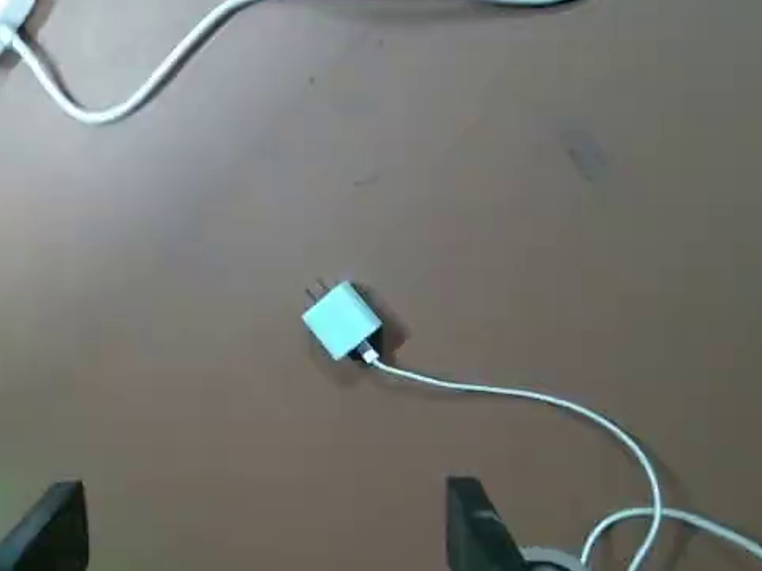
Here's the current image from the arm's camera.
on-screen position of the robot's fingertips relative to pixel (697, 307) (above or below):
below
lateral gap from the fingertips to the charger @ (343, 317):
right 35 millimeters
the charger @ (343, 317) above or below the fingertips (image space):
above
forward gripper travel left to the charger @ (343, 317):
289 millimeters
